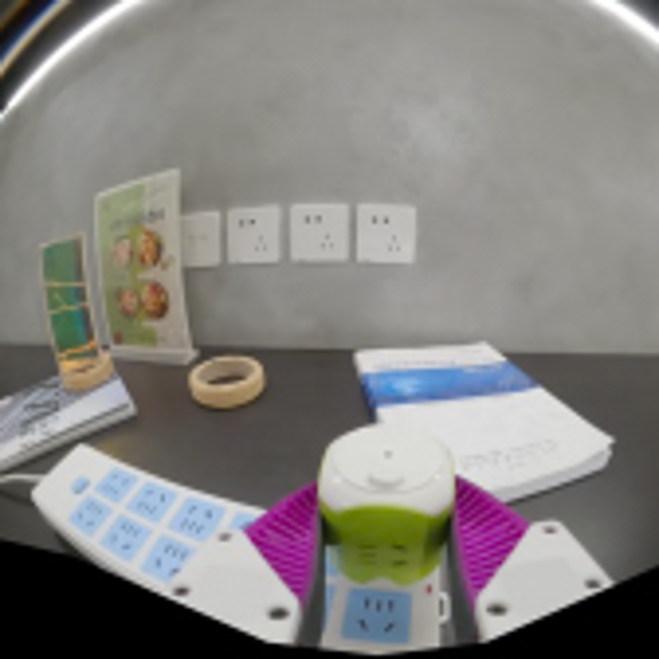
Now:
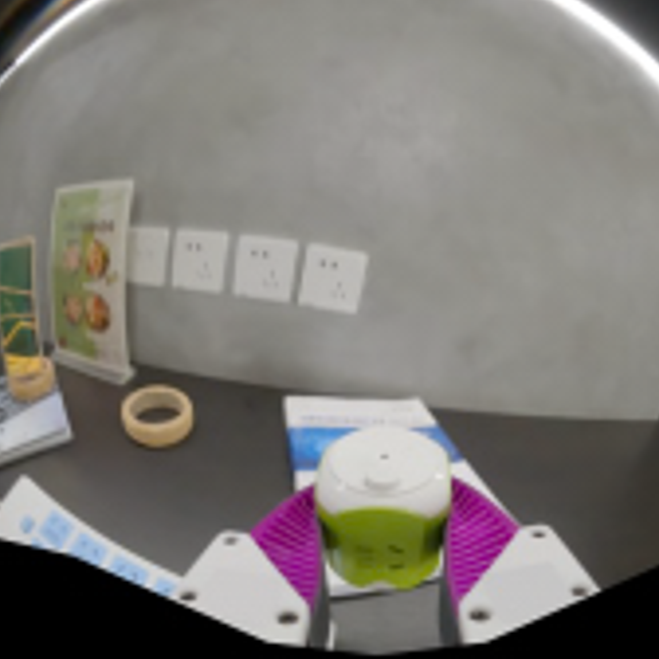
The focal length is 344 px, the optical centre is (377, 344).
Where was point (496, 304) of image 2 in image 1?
[542, 241]
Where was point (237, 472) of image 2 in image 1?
[315, 419]
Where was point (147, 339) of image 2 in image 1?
[208, 320]
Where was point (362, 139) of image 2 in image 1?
[391, 105]
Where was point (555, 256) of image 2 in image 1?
[587, 192]
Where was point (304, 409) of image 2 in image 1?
[375, 359]
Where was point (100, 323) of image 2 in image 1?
[158, 309]
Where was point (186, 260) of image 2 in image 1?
[240, 237]
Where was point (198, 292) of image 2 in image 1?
[256, 265]
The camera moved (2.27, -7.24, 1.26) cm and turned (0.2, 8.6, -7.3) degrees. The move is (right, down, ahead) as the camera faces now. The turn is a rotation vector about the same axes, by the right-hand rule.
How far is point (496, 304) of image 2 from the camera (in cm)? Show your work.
Match in image 1: (542, 241)
Lens distortion: too large to triangulate
Estimated depth: about 53.2 cm
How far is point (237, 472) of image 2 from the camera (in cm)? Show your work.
Match in image 1: (315, 419)
Lens distortion: too large to triangulate
Estimated depth: about 34.2 cm
